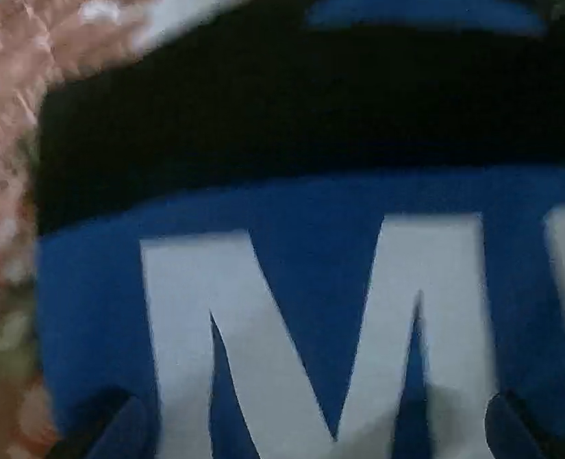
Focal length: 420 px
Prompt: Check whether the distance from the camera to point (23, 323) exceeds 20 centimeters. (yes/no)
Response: no

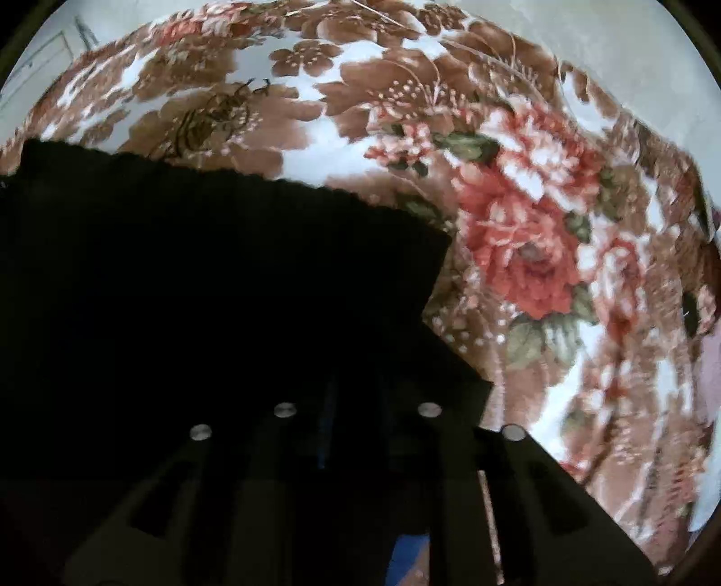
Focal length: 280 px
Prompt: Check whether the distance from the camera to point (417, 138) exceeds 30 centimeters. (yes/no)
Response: no

